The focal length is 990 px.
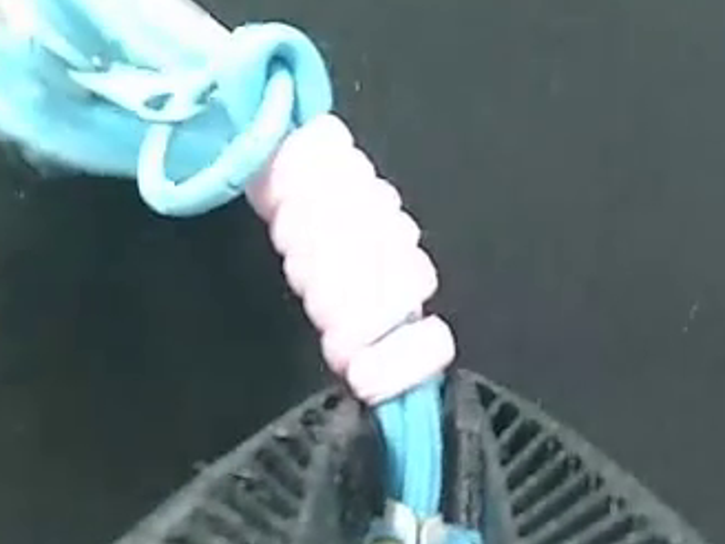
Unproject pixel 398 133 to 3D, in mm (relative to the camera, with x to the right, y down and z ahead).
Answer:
(12, -45, 322)

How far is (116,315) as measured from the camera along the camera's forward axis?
272 millimetres

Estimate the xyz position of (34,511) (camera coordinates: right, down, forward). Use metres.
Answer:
(-0.073, 0.054, 0.243)

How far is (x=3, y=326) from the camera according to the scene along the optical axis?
26.6 centimetres

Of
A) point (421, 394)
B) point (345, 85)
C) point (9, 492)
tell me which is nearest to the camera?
point (421, 394)

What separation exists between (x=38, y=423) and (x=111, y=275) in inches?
1.73

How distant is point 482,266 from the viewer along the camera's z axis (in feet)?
0.986

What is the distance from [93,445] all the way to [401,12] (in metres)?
0.183

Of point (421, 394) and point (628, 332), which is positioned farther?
point (628, 332)

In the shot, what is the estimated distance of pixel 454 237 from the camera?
304mm

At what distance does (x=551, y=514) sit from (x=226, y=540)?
0.110 ft

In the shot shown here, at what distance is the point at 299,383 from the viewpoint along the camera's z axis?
27.0 cm

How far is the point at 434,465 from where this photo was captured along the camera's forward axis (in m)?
0.136

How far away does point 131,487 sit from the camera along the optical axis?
249mm

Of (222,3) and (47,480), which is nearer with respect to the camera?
(47,480)

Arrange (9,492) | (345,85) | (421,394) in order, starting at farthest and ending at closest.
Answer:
(345,85), (9,492), (421,394)

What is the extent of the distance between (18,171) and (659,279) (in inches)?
7.53

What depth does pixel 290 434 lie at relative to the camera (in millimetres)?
125

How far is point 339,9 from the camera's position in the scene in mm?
348

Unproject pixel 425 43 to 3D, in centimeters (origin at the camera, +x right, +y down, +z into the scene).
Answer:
(2.2, -8.0, 34.7)

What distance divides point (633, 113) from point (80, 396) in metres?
0.207

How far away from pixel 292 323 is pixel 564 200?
101 mm

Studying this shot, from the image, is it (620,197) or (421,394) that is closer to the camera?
(421,394)
